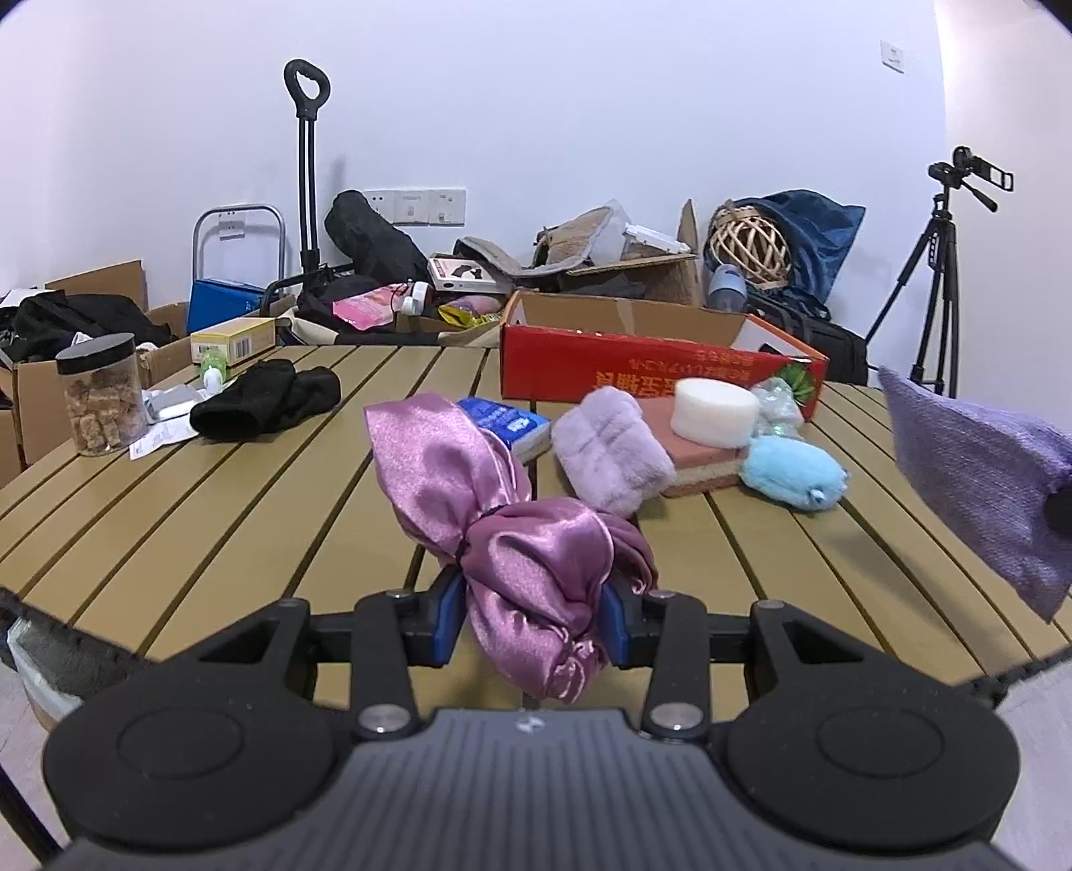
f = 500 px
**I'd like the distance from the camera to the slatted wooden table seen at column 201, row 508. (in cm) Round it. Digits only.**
27

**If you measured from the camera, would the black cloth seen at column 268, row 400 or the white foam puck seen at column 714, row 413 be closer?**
white foam puck

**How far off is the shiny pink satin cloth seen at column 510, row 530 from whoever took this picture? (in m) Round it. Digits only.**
0.13

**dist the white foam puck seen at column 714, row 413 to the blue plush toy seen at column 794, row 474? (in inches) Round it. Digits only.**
3

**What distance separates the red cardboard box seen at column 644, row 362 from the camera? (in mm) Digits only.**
450

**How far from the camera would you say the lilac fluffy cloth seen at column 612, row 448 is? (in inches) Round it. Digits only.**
11

